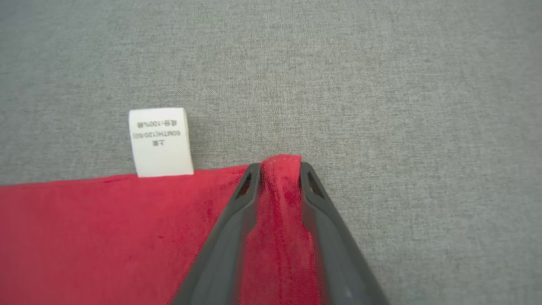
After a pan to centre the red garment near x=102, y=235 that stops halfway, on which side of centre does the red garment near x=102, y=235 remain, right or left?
left

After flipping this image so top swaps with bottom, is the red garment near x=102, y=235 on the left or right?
left

